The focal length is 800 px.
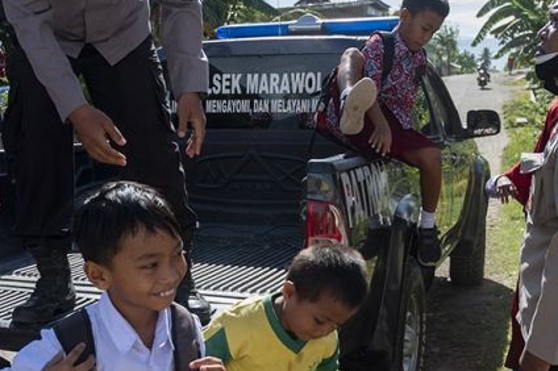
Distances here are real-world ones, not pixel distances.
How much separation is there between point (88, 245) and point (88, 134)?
0.64 metres

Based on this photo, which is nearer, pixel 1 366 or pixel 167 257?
pixel 167 257

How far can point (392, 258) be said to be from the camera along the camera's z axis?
3670mm

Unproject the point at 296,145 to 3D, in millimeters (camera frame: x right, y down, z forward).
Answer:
(105, -244, 4868)

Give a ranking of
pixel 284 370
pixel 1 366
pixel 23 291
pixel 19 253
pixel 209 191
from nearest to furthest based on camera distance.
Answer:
pixel 284 370, pixel 1 366, pixel 23 291, pixel 19 253, pixel 209 191

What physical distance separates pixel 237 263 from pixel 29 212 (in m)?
1.35

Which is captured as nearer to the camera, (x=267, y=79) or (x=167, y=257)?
(x=167, y=257)

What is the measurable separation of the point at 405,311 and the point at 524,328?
4.13ft

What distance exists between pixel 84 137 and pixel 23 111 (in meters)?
0.51

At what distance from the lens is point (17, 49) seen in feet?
9.71

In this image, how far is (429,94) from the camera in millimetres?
5223

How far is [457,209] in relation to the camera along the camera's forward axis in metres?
5.46

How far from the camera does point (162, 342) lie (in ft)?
6.83

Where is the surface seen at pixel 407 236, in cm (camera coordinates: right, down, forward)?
(62, 25, 395)

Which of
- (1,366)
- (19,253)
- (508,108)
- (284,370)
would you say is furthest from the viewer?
(508,108)

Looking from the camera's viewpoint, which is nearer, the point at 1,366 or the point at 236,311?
the point at 236,311

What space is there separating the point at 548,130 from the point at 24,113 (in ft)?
6.51

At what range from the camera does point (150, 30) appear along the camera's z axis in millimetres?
3223

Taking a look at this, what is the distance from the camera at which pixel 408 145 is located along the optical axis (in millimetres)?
4327

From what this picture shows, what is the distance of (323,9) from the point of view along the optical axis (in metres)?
26.9

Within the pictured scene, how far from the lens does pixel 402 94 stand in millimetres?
4456

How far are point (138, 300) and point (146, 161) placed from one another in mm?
1123

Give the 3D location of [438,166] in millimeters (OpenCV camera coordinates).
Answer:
(854, -103, 4370)
